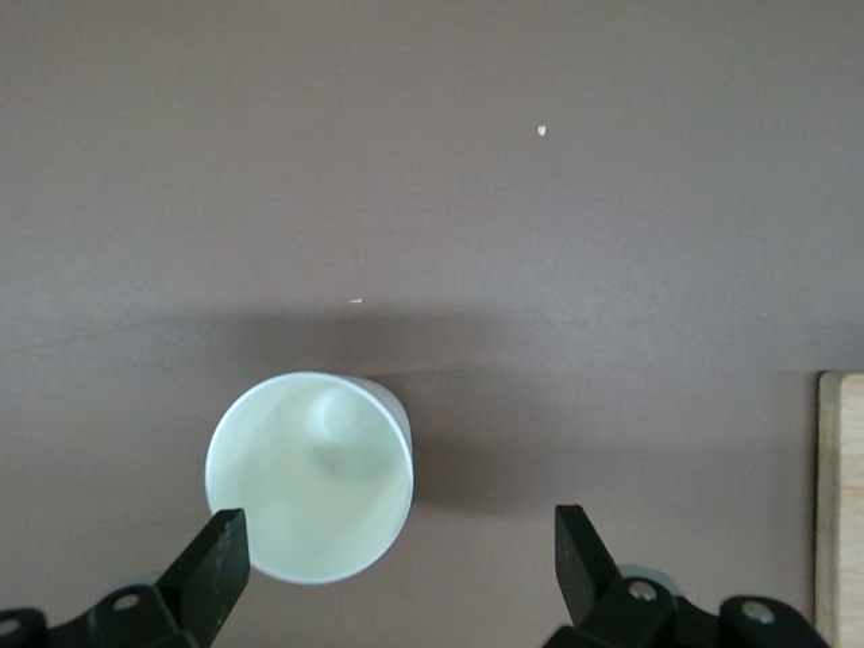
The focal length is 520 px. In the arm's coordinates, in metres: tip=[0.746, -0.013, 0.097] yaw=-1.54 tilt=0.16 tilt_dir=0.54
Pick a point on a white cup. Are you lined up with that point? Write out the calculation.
White cup: at (311, 477)
Where the gripper would land: (411, 489)
Offset right in the image ≈ -0.054 m
Offset up in the image ≈ -0.009 m, ignoring height (the point only appears above the landing spot because of the viewpoint)
Image right, in the arm's axes = (cos(yaw), sin(yaw)) = (cos(-1.54), sin(-1.54)) = (0.031, -1.000)
Image up, in the arm's axes = (-sin(yaw), cos(yaw)) = (1.000, 0.031)
Move = offset right · image right + offset up · image up = -0.054 · (0.031, -1.000) + (-0.009) · (1.000, 0.031) = (-0.011, 0.054) m
Goal = tip + move = (0.746, -0.013) + (-0.011, 0.054) = (0.735, 0.041) m
Distance to move = √((-0.011)² + 0.054²) = 0.055 m
Lined up (within 0.02 m)? 0.055 ≥ 0.02, so no
